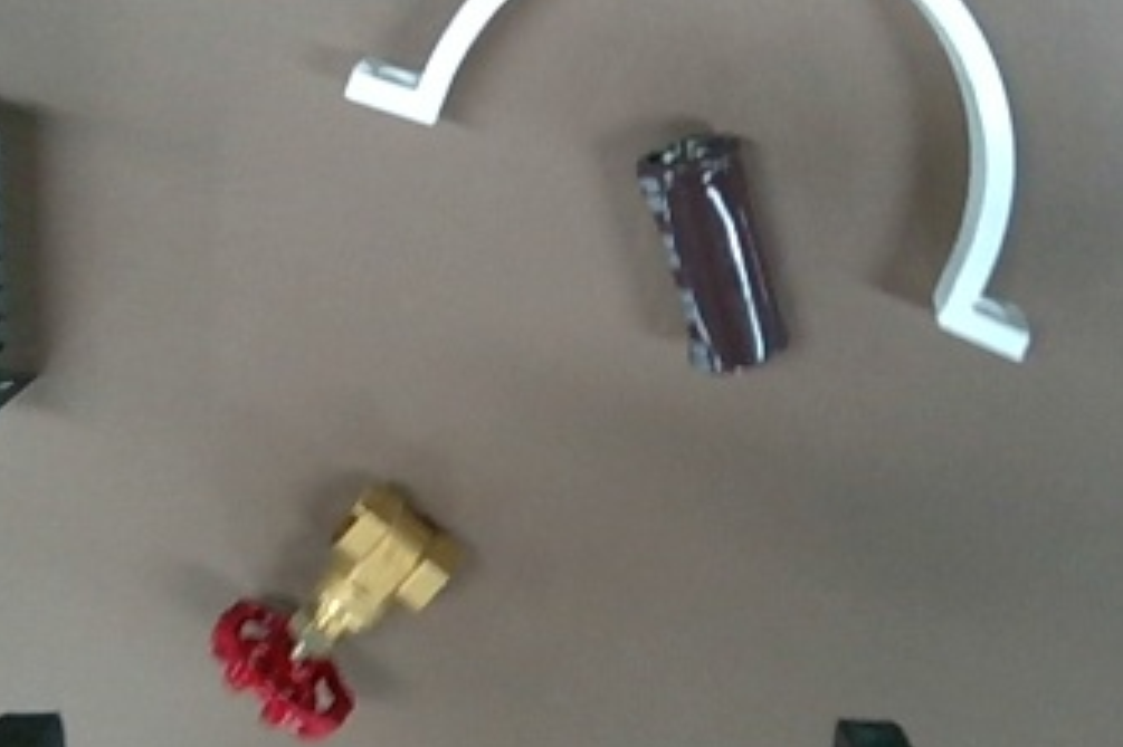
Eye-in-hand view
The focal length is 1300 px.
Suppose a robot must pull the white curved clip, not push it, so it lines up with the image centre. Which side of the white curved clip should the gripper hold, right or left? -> Right
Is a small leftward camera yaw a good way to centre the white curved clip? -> Yes
